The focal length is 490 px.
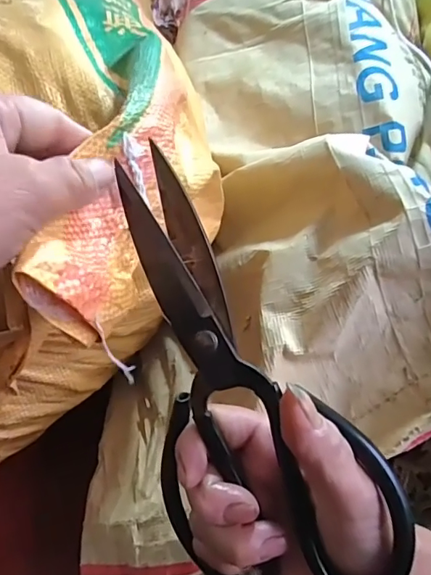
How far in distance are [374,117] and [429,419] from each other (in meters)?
0.255

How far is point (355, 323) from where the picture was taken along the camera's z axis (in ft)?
0.960

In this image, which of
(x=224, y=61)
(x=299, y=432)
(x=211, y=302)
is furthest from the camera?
(x=224, y=61)

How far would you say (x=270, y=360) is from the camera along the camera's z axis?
0.964 ft

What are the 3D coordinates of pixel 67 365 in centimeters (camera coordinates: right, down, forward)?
(-10.8, 5.7, 35.8)

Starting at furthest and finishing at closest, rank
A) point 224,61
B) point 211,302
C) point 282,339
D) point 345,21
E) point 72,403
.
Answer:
point 224,61, point 345,21, point 72,403, point 282,339, point 211,302

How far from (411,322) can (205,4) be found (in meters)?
0.439

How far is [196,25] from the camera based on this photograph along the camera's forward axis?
0.543m

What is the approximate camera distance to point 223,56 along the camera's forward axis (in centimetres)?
50.0

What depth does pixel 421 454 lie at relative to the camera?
388 millimetres

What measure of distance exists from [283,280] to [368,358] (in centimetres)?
7.0

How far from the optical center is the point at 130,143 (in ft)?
0.710

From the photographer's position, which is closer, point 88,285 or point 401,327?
point 88,285

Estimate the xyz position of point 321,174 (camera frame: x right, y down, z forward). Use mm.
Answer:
(71, -76, 330)

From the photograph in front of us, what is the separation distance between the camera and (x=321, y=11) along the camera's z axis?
457 mm

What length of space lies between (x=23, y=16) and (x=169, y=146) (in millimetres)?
190

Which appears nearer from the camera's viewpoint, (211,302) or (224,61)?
(211,302)

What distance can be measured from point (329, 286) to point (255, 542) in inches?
5.92

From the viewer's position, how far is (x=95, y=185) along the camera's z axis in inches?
7.37

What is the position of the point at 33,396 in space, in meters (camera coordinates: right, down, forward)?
(-0.136, 0.082, 0.366)

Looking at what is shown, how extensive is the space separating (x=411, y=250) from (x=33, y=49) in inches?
10.17

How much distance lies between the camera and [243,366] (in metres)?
0.201

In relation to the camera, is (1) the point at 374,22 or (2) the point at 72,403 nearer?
(2) the point at 72,403
